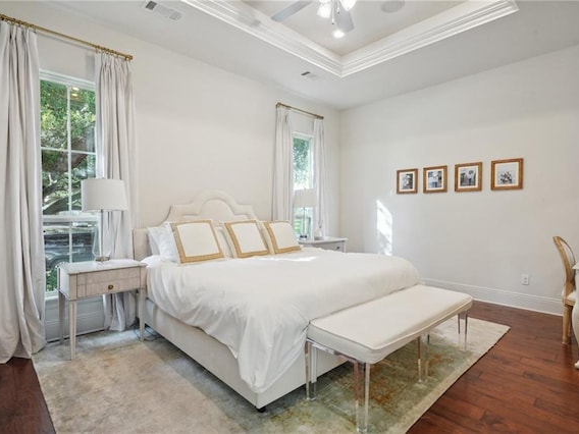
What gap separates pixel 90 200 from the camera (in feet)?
9.16

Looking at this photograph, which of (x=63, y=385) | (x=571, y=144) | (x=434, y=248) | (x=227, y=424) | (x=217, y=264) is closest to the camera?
(x=227, y=424)

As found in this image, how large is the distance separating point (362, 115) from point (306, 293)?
444 centimetres

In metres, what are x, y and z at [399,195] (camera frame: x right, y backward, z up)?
(1.74, -5.33, 0.35)

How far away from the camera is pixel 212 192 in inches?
164

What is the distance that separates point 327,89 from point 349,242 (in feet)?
8.70

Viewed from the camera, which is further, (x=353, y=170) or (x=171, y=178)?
(x=353, y=170)

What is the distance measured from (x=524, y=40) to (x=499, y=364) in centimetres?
331

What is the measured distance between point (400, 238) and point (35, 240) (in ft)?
15.3

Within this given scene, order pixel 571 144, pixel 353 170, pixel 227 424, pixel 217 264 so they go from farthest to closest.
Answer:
pixel 353 170
pixel 571 144
pixel 217 264
pixel 227 424

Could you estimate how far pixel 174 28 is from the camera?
335cm

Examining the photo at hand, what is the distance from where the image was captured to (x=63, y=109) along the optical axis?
319 centimetres

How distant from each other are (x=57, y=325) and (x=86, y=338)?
29cm

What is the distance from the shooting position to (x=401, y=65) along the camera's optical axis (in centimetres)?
421

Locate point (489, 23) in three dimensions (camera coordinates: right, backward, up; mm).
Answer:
(1963, -3301, 1894)

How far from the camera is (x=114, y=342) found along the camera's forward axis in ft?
9.83

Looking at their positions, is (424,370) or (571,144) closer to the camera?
(424,370)

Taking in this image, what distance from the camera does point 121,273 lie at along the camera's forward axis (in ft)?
9.41

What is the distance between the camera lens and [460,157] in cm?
466

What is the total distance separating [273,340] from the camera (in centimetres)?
188

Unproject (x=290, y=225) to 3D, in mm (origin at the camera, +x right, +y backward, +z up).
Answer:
(5, -4196, -109)

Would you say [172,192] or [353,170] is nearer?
[172,192]

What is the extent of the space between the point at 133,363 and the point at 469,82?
5096 millimetres
